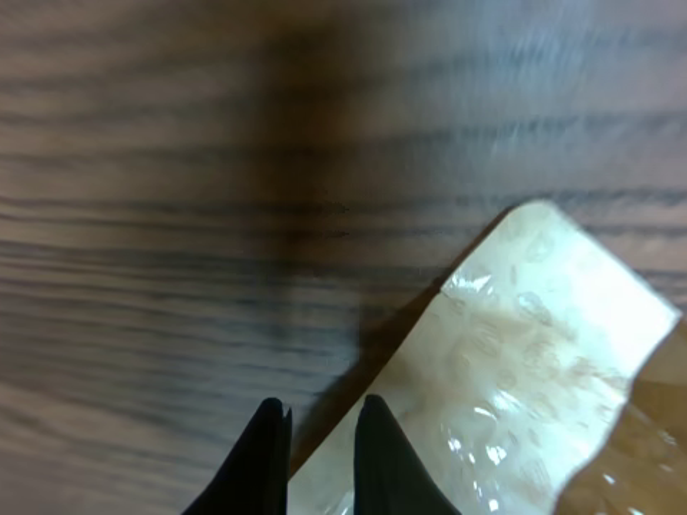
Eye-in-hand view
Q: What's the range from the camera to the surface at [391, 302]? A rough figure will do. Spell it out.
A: One hundred five millimetres
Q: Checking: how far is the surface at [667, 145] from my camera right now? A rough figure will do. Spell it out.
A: Ninety-two millimetres
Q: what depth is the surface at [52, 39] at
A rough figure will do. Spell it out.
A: Ninety-one millimetres
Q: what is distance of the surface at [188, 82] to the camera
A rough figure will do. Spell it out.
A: Ninety-two millimetres
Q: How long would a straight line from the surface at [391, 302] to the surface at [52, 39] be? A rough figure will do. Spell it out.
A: Ninety millimetres
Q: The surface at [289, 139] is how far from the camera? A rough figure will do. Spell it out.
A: Ninety-five millimetres
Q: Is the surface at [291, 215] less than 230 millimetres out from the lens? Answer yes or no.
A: Yes
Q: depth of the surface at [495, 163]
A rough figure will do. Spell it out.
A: Ninety-five millimetres
